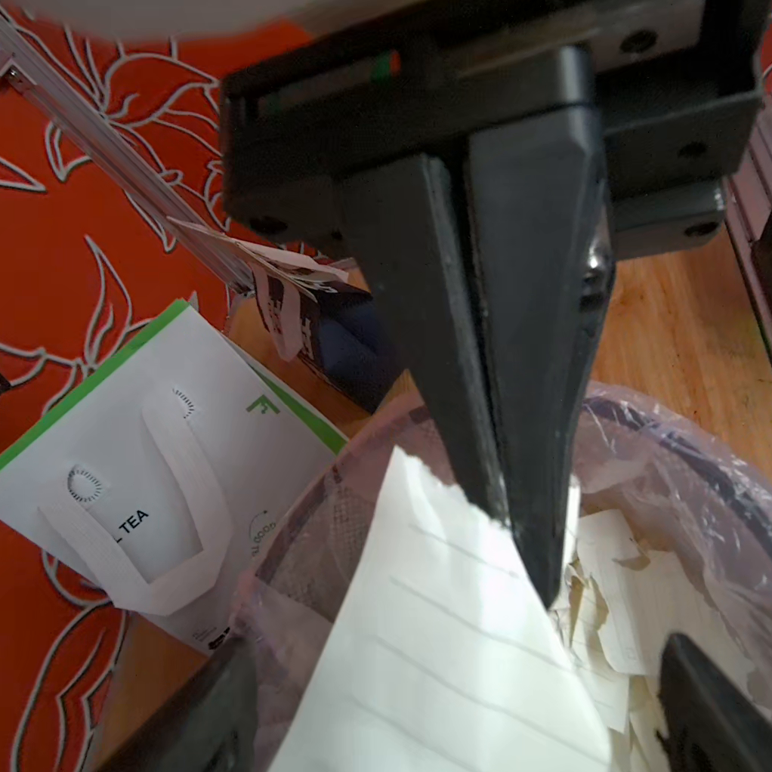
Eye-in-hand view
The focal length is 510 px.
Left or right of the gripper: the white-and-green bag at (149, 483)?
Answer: Pretty sure it's left.
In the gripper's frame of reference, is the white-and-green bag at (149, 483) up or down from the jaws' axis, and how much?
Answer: It's 159 millimetres down in the gripper's frame.
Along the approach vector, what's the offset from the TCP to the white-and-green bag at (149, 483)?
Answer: Approx. 250 millimetres.
